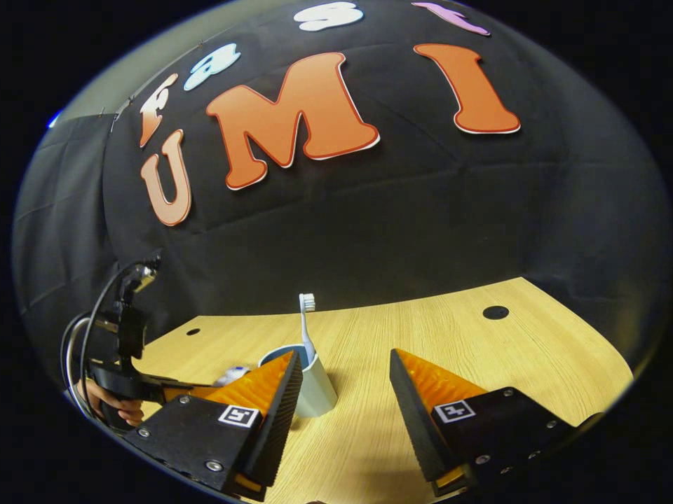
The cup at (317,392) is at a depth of 21.3 cm.
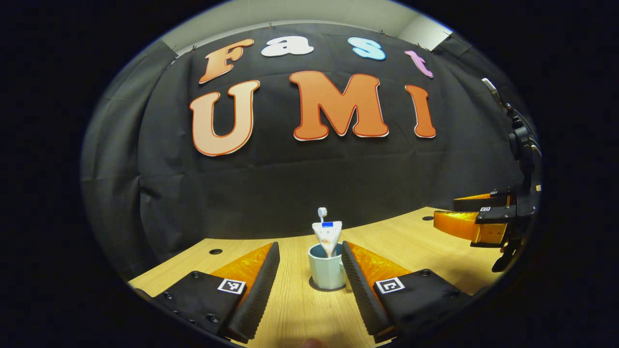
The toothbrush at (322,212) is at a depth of 32.1 cm.
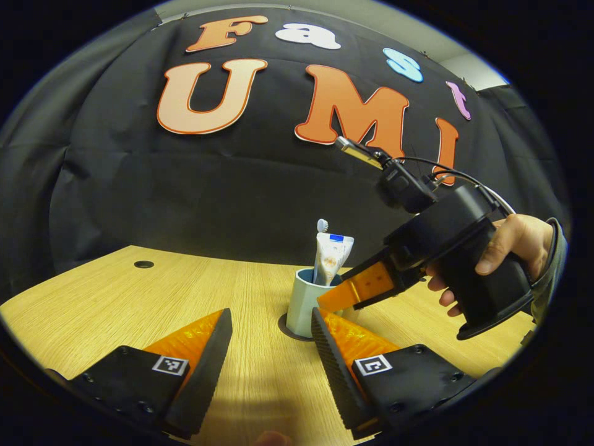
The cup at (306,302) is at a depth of 26.7 cm.
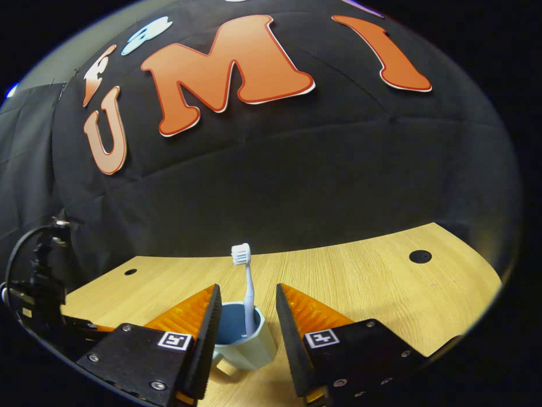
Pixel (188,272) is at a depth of 45.4 cm.
